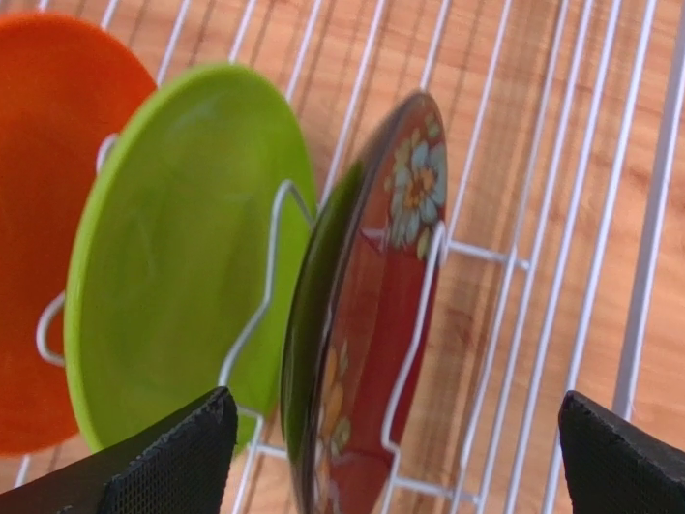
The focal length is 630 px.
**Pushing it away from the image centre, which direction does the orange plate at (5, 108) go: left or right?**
Left

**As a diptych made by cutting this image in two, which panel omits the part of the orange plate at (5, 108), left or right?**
Right

